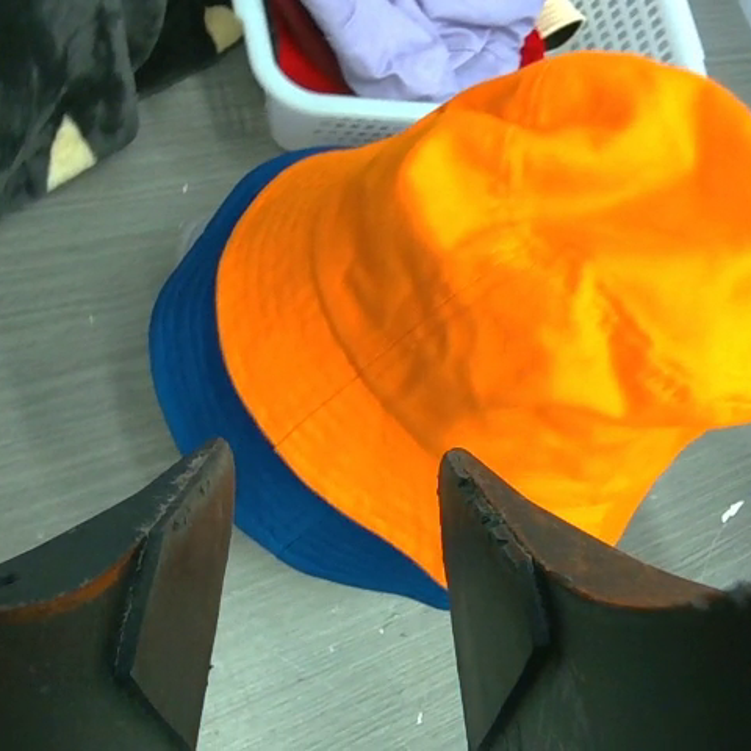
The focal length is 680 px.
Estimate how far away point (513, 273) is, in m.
0.192
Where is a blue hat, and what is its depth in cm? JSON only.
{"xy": [302, 531], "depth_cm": 28.9}
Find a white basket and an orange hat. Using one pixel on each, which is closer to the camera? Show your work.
White basket: pixel (639, 35), depth ~ 53.5 cm
Orange hat: pixel (520, 280), depth ~ 19.1 cm
Compare the depths: 19.1 < 53.5
Closer: orange hat
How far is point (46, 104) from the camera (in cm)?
34.1
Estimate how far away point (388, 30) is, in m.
0.447
